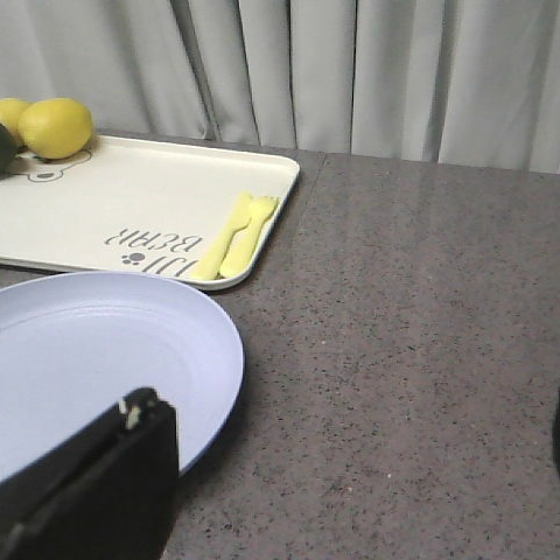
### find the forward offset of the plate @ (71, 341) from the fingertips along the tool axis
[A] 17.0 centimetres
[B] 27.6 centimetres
B

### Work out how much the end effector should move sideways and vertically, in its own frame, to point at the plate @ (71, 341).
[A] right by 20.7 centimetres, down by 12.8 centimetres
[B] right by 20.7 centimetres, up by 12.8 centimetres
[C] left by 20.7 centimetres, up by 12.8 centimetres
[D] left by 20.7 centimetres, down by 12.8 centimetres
D

